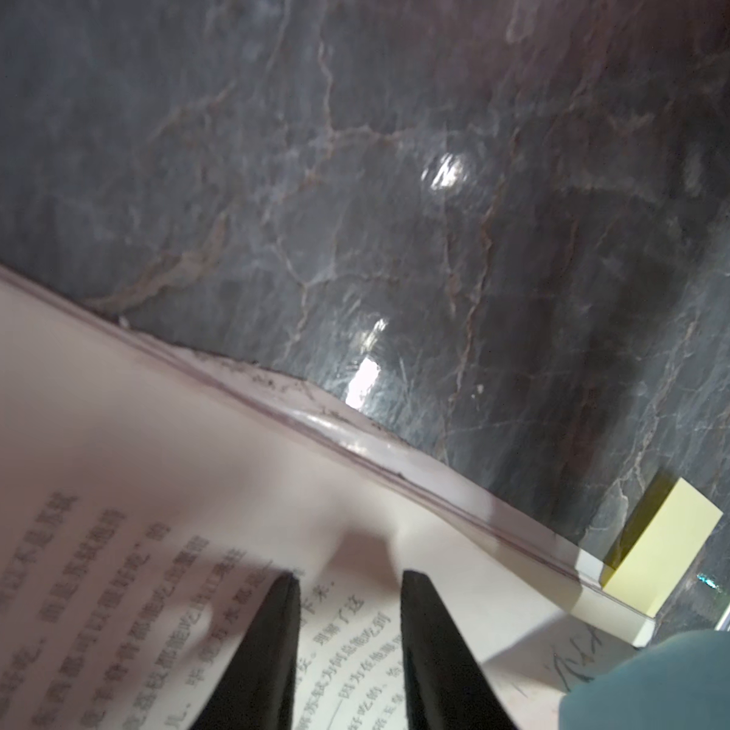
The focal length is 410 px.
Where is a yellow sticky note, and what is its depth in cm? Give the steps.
Pixel: (673, 521)
Edge pixels: (622, 601), (693, 487)
Span in the image = √((693 - 622)² + (601 - 487)²) = 134 px
True span ≈ 5.1 cm
Depth = focal length × true span / span in the image = 410 × 5.1 / 134 = 15.6 cm
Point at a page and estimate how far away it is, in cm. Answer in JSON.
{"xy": [41, 521], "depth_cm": 6.9}
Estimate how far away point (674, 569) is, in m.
0.172
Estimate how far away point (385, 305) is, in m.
0.087
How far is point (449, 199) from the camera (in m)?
0.086
